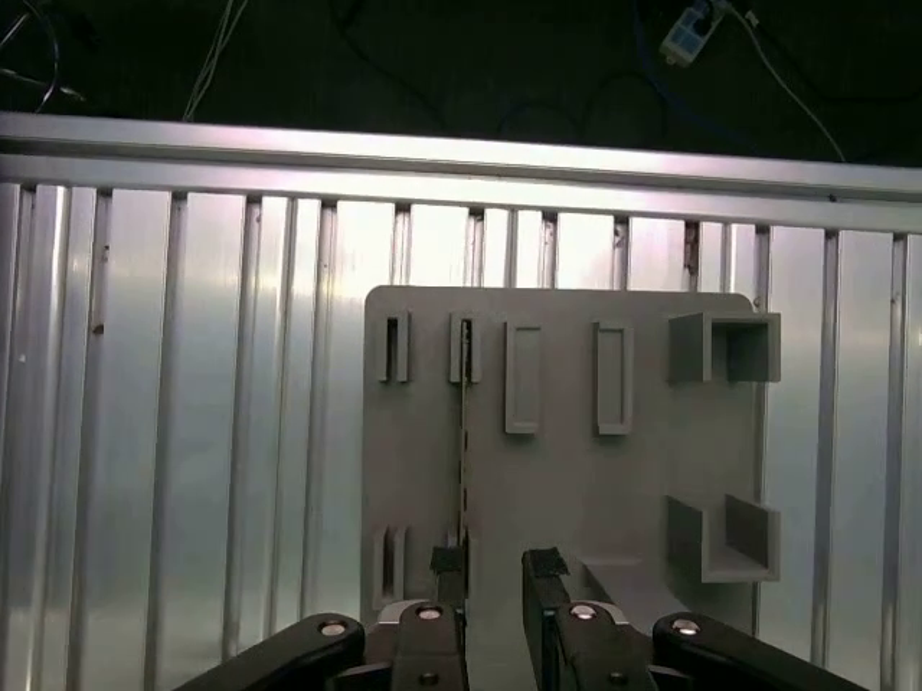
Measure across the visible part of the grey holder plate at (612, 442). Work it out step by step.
Real size ≈ 20.5 cm
Edges: (364, 486), (754, 491)
Size in pixels = √((754 - 364)² + (491 - 486)²) = 390 px
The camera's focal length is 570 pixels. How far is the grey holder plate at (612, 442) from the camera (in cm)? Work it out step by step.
Depth = focal length · real size / size in pixels = 570 · 20.5 / 390 = 30.0 cm
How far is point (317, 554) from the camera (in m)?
0.298
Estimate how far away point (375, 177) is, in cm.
30.4
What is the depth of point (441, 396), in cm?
29.3
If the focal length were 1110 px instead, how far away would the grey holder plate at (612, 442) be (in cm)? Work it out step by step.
Depth = focal length · real size / size in pixels = 1110 · 20.5 / 390 = 58.3 cm
